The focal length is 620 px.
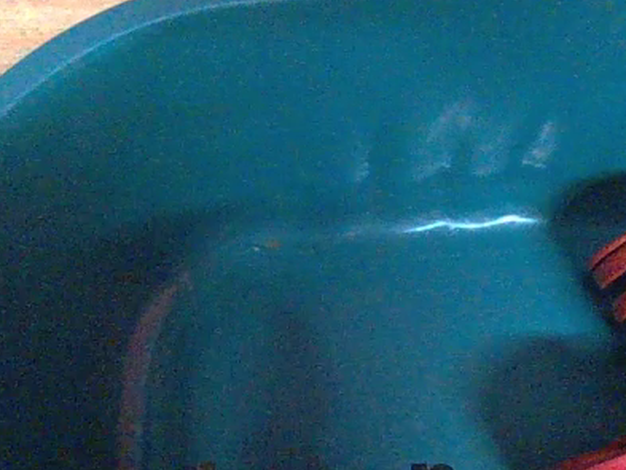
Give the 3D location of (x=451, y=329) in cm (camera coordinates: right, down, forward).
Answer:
(2.9, 2.0, 13.1)

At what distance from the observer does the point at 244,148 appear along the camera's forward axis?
0.112 metres

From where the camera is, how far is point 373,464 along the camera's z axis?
123 millimetres

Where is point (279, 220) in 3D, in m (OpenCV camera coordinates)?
(-0.007, -0.003, 0.134)

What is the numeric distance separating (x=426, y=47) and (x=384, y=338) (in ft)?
0.203

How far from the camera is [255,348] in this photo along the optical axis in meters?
0.132

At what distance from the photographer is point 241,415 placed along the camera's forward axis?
0.127 metres

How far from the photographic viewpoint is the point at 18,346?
98mm

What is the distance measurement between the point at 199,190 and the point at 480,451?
0.076 m

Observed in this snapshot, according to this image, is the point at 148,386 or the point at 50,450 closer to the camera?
the point at 50,450

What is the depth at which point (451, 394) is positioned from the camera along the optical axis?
0.127 m

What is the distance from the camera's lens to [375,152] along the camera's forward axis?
11.7cm

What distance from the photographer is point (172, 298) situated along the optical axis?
13.4cm

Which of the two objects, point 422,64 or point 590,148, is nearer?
point 422,64

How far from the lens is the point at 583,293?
0.132 meters

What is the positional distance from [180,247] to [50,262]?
33 mm

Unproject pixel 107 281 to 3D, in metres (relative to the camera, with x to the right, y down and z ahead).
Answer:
(-0.040, 0.009, 0.121)

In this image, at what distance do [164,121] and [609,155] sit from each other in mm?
84

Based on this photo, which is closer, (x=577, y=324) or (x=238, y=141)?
(x=238, y=141)

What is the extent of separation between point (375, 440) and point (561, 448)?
3.7 cm

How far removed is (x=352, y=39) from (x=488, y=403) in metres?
0.077
